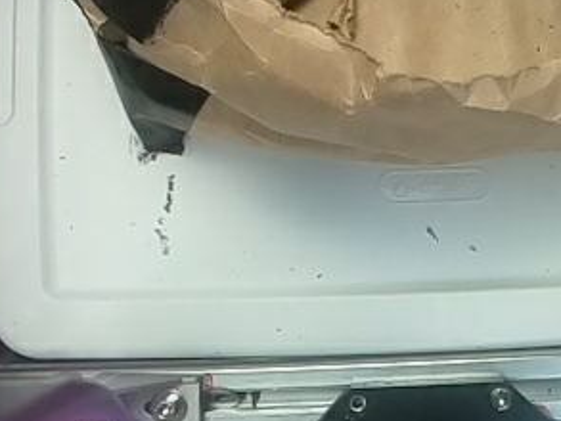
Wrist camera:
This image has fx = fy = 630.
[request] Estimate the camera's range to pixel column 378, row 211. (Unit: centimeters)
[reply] Approx. 27.3 cm.
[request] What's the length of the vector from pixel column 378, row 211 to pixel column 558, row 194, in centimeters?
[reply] Approx. 7.9 cm.
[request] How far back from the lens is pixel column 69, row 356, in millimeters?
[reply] Approx. 291 mm.
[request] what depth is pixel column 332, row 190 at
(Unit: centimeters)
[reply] Approx. 27.6 cm.
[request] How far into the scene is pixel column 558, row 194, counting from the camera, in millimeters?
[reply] Approx. 263 mm.
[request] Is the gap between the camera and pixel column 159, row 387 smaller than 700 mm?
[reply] Yep.
